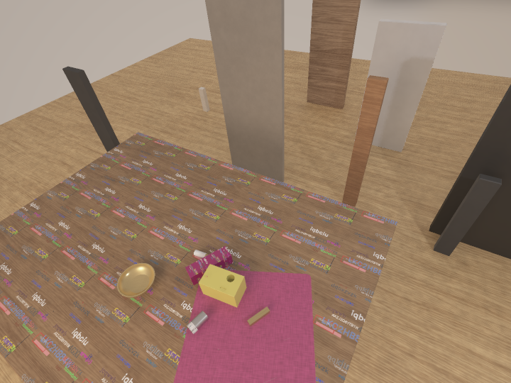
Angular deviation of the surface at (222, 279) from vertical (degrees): 89 degrees
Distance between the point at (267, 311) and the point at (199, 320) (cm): 20.9 centimetres
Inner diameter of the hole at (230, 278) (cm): 2.6 centimetres
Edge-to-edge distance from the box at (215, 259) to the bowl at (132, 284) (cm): 10.8 centimetres
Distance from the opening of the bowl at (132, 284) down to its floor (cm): 2.9 centimetres
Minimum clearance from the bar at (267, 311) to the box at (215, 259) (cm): 20.7 centimetres
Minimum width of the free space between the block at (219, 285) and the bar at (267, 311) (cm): 5.9 centimetres
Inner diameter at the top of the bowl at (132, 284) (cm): 12.0 centimetres
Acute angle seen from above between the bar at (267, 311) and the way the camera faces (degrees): 60 degrees
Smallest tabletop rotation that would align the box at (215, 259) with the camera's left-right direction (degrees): 32 degrees
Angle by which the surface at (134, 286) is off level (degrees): 0 degrees
